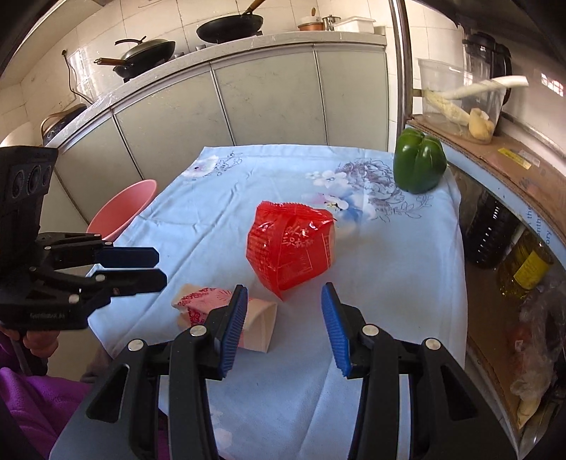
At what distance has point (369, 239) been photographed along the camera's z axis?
0.762 feet

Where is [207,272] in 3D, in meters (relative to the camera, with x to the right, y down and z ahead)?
(-0.091, 0.045, 0.241)

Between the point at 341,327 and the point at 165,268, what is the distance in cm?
24.7

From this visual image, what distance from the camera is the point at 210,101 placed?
63.8cm

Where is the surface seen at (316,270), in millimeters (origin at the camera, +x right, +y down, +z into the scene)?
(30, 34, 200)

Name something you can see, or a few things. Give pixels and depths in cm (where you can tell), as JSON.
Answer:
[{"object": "metal shelf", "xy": [495, 151]}, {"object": "pink bin", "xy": [122, 208], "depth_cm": 47.8}, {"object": "green bell pepper", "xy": [419, 162], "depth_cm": 22.9}]

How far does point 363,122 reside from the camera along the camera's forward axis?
88.3 cm

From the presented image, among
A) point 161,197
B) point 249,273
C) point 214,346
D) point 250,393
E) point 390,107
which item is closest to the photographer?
point 214,346

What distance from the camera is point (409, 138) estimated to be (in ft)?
0.755

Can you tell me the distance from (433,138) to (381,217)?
5.44 inches

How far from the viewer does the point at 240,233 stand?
0.280m

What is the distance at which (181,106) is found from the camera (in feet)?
2.004

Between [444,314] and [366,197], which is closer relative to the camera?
[444,314]

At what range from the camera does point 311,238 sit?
0.174m

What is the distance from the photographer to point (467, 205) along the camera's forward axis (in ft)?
1.766

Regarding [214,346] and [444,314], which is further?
[444,314]

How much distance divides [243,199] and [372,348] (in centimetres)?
29.4

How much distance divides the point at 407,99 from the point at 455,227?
0.354 meters
